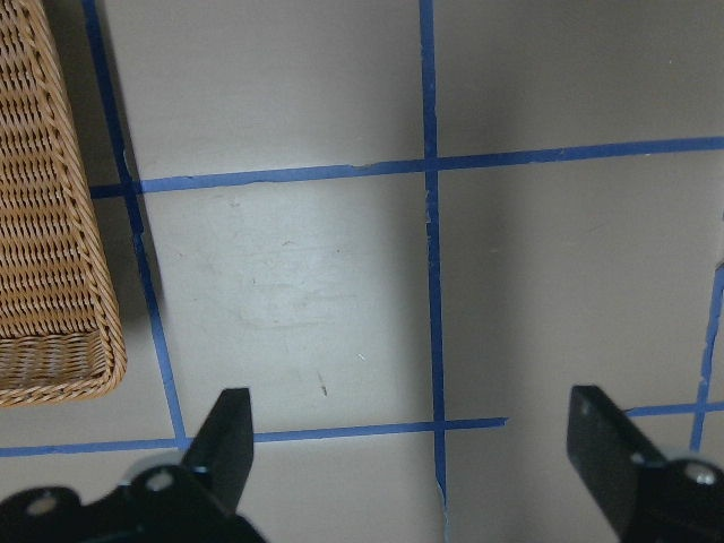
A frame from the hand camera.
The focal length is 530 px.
depth check: the spot at pixel (97, 126) vs the spot at pixel (500, 385), which is farther Answer: spot at pixel (500, 385)
The spot at pixel (556, 180) — depth (inches)? Answer: 16.2
Give me the direct distance from the spot at pixel (326, 62) to the spot at pixel (664, 242). I need it in inches. Answer: 11.9
What's the range from the camera to the spot at pixel (326, 62) (inches)? Answer: 15.1
Tell me how far into the scene the spot at pixel (664, 242) sits, measured from the camera. I need it in inches. Answer: 16.9
